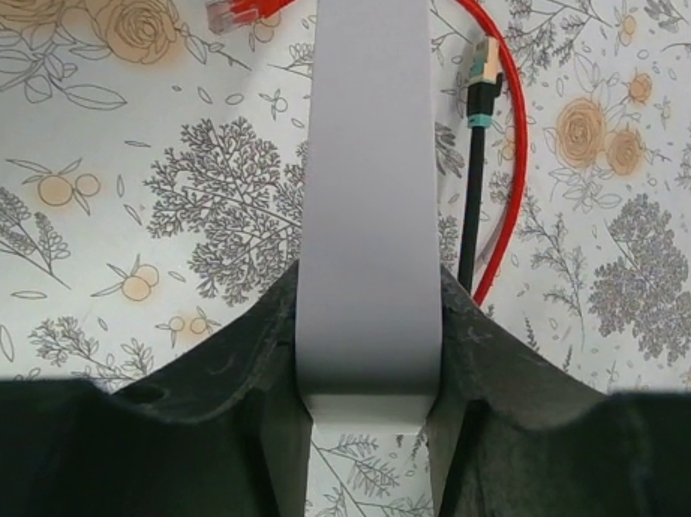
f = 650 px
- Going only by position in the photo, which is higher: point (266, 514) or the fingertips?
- In the photo, the fingertips appear higher than point (266, 514).
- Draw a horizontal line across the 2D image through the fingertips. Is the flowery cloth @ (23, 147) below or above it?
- The flowery cloth @ (23, 147) appears above the fingertips in the 2D image.
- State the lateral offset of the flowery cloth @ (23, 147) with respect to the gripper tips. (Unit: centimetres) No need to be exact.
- 12 cm left or so.
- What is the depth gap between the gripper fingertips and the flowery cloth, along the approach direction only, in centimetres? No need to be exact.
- Close to 7 cm.
